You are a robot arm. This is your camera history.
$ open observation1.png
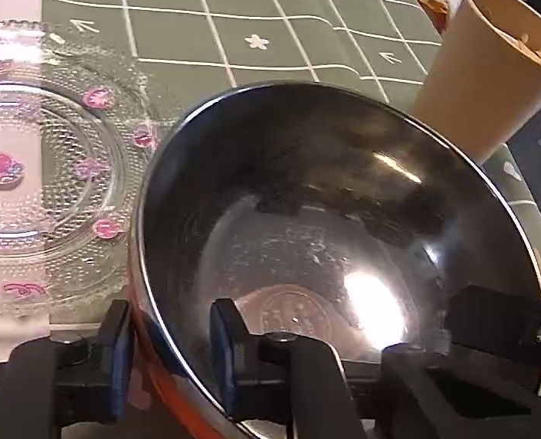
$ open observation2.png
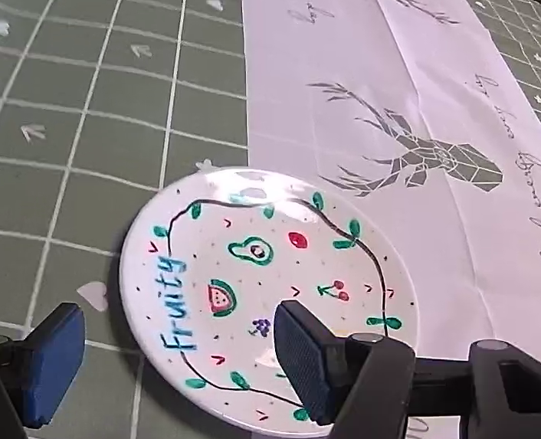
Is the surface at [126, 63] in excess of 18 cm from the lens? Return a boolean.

true

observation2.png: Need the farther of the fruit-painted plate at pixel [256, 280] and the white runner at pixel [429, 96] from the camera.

My answer is the white runner.

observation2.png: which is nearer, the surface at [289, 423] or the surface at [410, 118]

It looks like the surface at [289, 423] is nearer.

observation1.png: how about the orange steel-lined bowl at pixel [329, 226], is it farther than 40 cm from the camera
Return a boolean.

false

